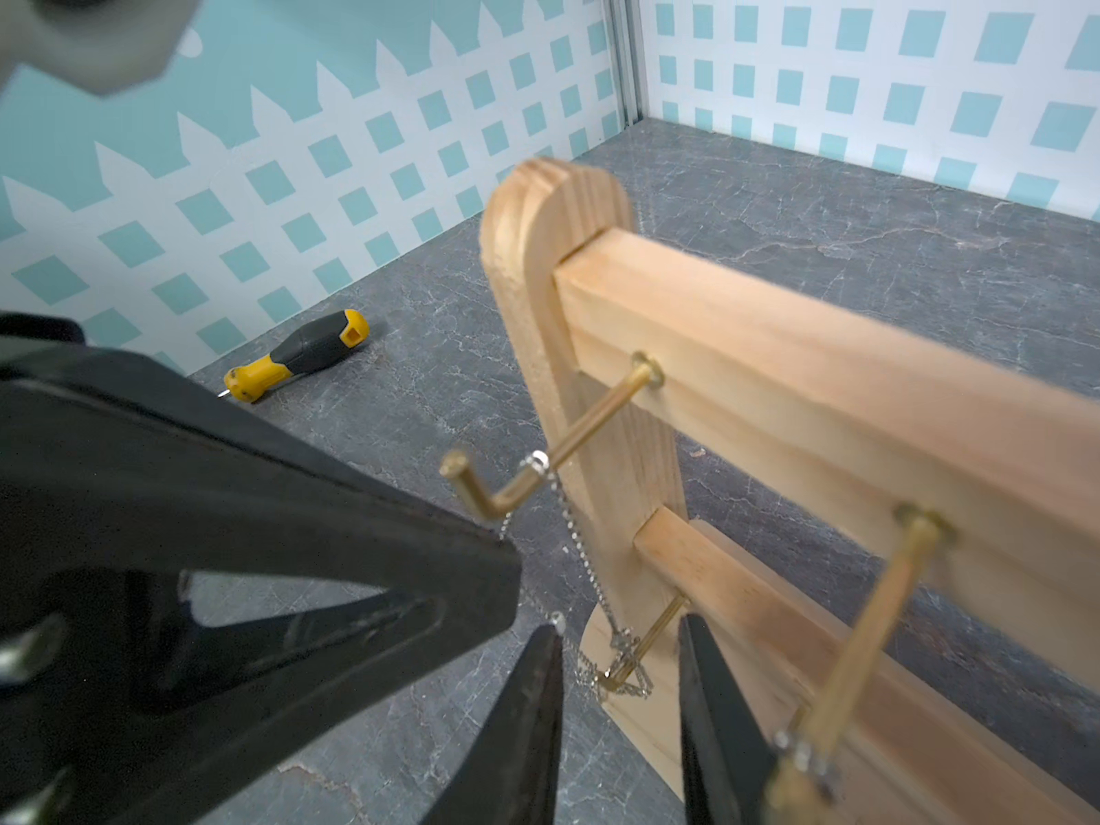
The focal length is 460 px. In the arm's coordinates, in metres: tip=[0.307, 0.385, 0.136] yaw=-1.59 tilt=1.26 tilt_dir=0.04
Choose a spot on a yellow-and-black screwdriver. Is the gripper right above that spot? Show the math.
Yellow-and-black screwdriver: at (326, 339)
Spot straight below the gripper: (619, 662)
Offset right in the picture ~ -0.250 m
Offset up in the picture ~ 0.257 m
Picture right, in the arm's axes = (cos(yaw), sin(yaw)) = (cos(-1.59), sin(-1.59)) = (-0.019, -1.000)
Picture up, in the arm's axes = (-sin(yaw), cos(yaw)) = (1.000, -0.019)
Move = offset right * picture right + offset up * picture up = -0.250 * (-0.019, -1.000) + 0.257 * (1.000, -0.019) = (0.262, 0.245) m
Target = tip + move = (0.307, 0.385) + (0.262, 0.245) = (0.569, 0.630) m
Length of the move = sqrt(0.262**2 + 0.245**2) = 0.359 m
Lined up (within 0.02 m)? 0.359 >= 0.02, so no
